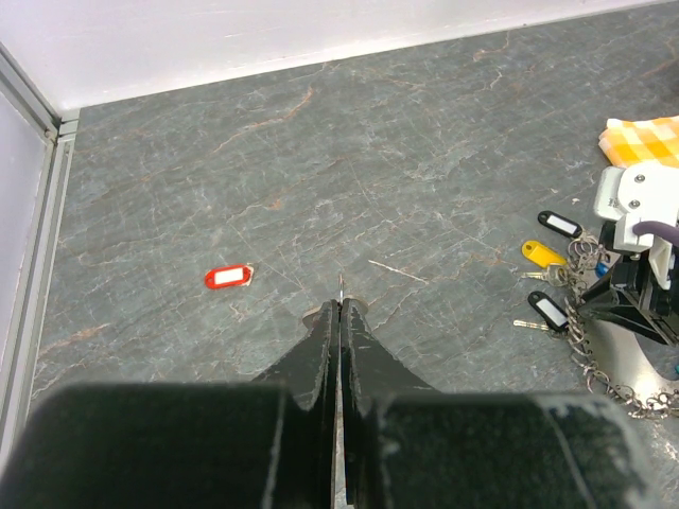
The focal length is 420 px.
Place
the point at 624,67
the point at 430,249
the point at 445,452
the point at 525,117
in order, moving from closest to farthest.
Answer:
the point at 445,452, the point at 430,249, the point at 525,117, the point at 624,67

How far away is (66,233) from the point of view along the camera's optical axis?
0.49 m

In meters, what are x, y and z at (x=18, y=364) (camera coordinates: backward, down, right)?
(-0.427, 0.112, -0.340)

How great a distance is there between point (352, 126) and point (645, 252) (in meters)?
0.38

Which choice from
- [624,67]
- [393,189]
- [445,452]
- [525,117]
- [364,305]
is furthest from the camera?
[624,67]

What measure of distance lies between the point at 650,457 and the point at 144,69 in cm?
75.7

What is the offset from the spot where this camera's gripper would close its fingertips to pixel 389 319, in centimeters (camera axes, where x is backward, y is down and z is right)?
(-26.3, 4.4, 4.5)

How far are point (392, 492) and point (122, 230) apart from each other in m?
0.53

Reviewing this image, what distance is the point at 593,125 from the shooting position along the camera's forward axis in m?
0.54

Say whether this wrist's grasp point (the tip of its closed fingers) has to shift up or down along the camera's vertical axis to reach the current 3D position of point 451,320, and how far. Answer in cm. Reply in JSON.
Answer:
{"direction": "down", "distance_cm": 4.5}

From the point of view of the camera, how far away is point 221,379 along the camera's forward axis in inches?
15.27

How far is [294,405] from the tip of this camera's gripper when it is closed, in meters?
0.11

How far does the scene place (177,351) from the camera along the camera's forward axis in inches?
15.96

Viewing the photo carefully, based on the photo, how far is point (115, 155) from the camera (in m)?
0.56

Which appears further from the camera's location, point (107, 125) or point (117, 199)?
point (107, 125)

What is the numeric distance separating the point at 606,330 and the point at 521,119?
30.2 cm

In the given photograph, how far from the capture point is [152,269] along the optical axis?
0.46 meters

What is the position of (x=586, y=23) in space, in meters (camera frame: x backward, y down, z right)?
(-0.667, -0.378, 0.391)

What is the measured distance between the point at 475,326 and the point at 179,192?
381mm

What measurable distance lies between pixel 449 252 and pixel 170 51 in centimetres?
49.4

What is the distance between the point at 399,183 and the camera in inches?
19.84

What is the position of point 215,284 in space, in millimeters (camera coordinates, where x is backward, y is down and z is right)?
(-440, 30, -137)

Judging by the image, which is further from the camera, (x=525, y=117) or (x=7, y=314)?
(x=525, y=117)

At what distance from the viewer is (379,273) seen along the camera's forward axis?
44.1 cm

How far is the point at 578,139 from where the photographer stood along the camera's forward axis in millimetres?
530

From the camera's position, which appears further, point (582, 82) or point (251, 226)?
point (582, 82)

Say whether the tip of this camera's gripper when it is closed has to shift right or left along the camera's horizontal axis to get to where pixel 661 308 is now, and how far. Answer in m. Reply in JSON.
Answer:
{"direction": "right", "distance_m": 0.216}
